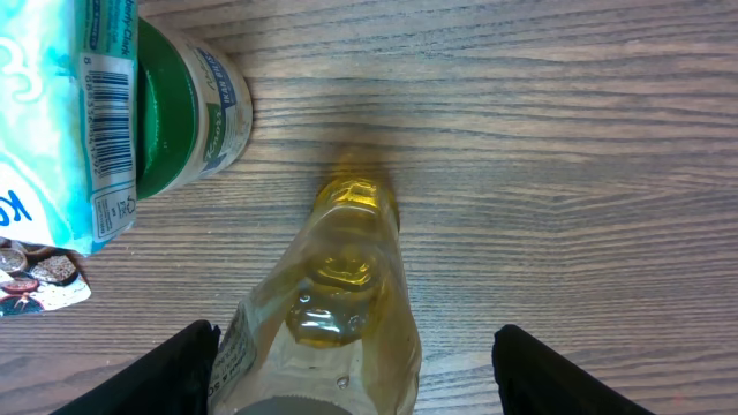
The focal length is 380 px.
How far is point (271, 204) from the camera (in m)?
0.199
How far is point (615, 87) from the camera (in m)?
0.178
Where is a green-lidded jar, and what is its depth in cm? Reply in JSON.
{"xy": [196, 110], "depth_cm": 12.7}
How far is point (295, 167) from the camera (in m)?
0.193
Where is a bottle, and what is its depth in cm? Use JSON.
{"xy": [318, 353], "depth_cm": 7.2}
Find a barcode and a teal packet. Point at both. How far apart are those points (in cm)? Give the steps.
Barcode: at (108, 84), depth ≈ 9.1 cm
Teal packet: at (67, 38), depth ≈ 7.8 cm
Gap in the image plane ≈ 0.5 cm
Depth gap = 9.1 - 7.8 = 1.3 cm
Total distance = sqrt(gap in the image plane^2 + depth gap^2) = sqrt(0.5^2 + 1.3^2) = 1.4 cm
